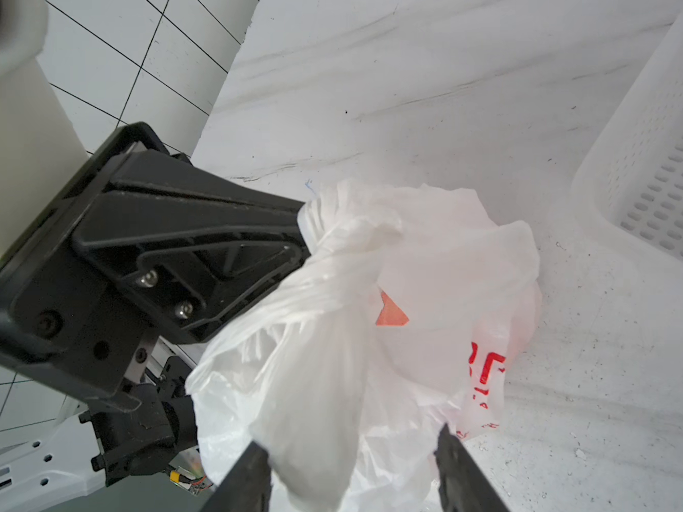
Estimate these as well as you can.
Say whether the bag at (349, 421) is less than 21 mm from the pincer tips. Yes.
